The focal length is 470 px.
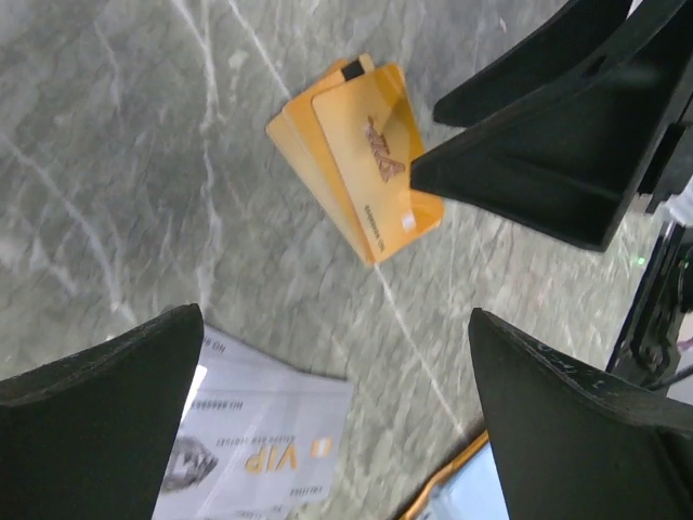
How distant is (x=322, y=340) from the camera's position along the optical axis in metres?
0.230

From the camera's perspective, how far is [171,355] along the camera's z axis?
125 mm

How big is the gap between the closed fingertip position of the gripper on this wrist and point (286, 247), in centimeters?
7.2

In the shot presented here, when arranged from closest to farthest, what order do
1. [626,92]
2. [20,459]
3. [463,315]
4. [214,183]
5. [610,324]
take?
[20,459], [626,92], [214,183], [463,315], [610,324]

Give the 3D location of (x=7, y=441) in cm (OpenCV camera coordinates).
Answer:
(-4.8, 2.6, 6.6)

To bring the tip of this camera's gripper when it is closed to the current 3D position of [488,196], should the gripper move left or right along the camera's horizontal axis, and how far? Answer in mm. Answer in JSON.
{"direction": "right", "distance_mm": 62}

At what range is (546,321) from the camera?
1.117 ft

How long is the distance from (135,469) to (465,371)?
22.6cm

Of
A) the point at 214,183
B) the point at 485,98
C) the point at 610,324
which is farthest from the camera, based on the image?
the point at 610,324

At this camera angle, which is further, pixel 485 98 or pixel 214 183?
pixel 485 98

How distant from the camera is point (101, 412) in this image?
9.1 centimetres

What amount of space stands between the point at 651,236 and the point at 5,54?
0.482 metres

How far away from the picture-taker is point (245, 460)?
207 mm

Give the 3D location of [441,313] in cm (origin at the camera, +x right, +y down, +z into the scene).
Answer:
(5.6, 3.2, 27.6)

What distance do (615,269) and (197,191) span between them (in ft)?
1.171

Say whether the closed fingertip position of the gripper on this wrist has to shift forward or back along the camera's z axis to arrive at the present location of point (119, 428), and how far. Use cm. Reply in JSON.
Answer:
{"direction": "back", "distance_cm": 5.1}

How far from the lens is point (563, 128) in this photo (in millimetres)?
163

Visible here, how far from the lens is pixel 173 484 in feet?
0.621

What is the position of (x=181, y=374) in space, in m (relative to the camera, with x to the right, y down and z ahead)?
(-0.047, 0.032, 0.133)

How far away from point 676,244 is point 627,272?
0.079m

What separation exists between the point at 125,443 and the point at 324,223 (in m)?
0.140

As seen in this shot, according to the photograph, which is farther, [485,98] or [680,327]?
[680,327]

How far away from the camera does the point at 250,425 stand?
0.678 feet

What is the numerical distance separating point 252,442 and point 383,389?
0.261 feet

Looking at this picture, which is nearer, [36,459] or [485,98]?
[36,459]

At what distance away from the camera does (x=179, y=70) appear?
0.179m

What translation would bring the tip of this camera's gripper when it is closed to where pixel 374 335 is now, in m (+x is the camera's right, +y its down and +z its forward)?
(0.019, 0.022, 0.099)
